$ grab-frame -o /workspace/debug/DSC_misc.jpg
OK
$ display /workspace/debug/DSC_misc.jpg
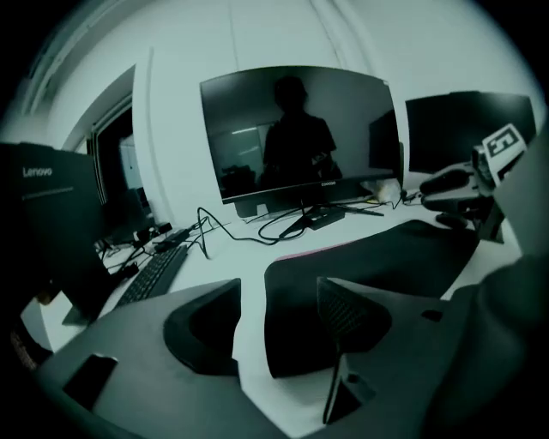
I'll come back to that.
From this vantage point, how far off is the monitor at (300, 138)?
Approximately 30.8 cm.

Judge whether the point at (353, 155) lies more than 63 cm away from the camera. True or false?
False.

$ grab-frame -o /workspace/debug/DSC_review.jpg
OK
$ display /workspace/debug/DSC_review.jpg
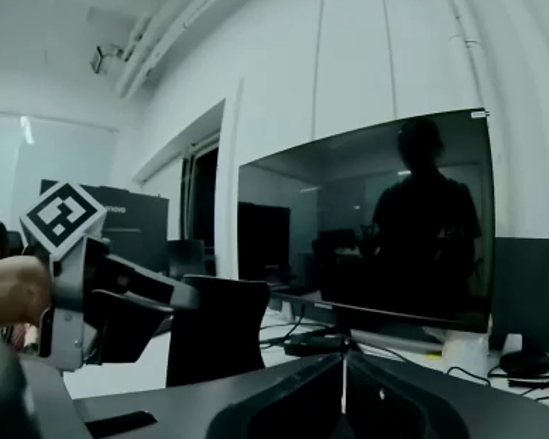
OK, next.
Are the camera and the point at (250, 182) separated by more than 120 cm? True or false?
False.

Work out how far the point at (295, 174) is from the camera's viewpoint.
Approximately 49.4 cm.

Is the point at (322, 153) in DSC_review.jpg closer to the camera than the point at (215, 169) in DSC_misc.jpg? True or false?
False.

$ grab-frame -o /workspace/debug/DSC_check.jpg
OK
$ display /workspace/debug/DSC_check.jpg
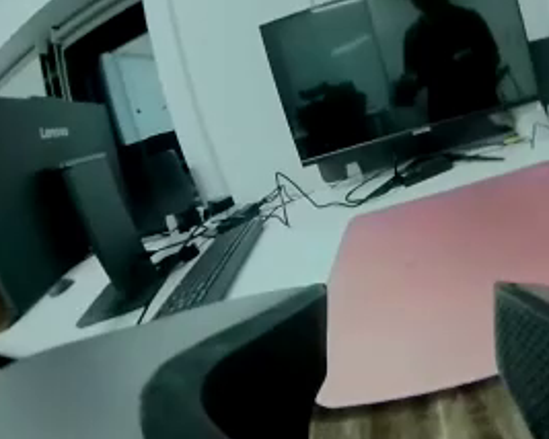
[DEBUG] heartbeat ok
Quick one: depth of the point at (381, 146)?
Approximately 78.3 cm.

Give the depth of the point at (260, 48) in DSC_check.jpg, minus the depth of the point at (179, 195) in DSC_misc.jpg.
39.2 cm.

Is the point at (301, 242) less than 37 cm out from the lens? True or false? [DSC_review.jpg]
False.

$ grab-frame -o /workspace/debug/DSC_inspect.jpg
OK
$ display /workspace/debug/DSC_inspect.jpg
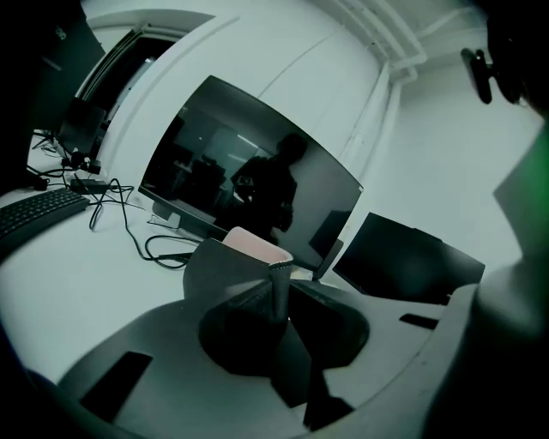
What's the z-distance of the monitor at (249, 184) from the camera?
Approximately 32.0 cm.

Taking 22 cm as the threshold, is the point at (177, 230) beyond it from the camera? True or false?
True.

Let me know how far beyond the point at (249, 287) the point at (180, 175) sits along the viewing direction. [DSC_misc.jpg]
Approximately 29.0 cm.

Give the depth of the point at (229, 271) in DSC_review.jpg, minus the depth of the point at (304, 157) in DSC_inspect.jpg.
69.4 cm.

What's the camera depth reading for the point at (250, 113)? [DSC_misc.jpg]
Approximately 27.4 cm.

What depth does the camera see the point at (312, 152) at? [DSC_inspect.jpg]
Approximately 34.3 cm.

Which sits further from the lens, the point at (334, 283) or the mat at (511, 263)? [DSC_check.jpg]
The point at (334, 283).

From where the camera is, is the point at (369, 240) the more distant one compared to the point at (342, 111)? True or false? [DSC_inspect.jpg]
False.

